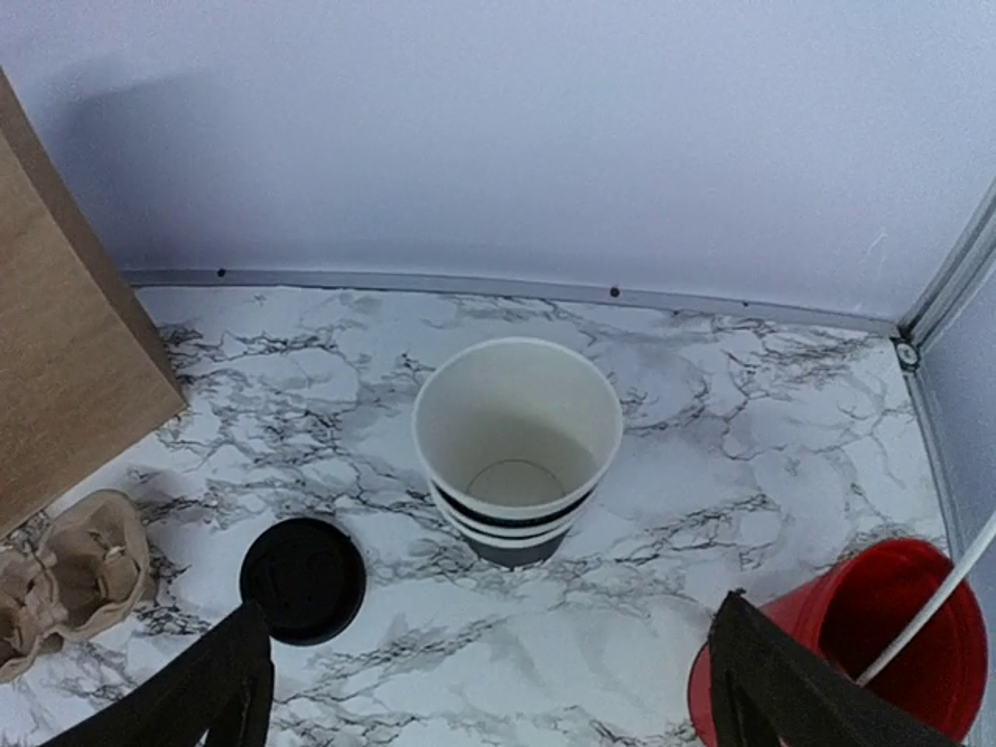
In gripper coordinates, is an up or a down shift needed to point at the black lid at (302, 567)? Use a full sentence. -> To aim directly at the black lid at (302, 567), the end effector must shift, in its own frame, down.
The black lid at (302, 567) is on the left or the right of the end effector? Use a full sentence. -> Measured against the claw, the black lid at (302, 567) lies left.
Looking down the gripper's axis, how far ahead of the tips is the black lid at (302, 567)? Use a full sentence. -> The fingertips would come level with the black lid at (302, 567) after a forward move of 170 millimeters.
